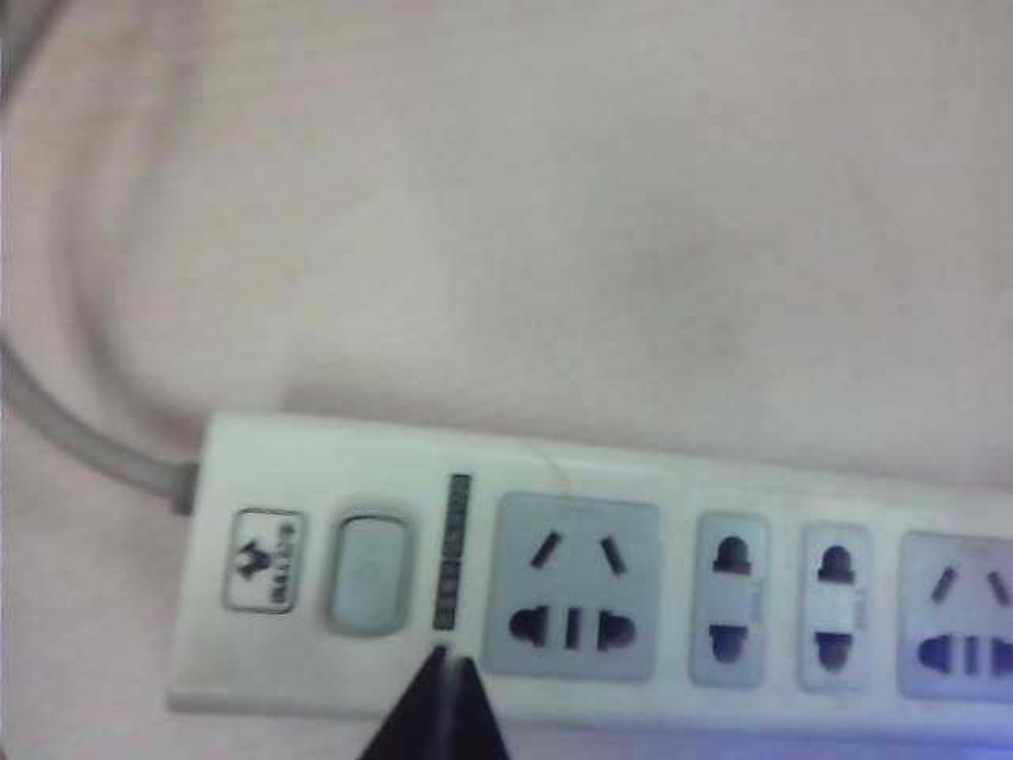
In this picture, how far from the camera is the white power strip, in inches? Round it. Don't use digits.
five inches
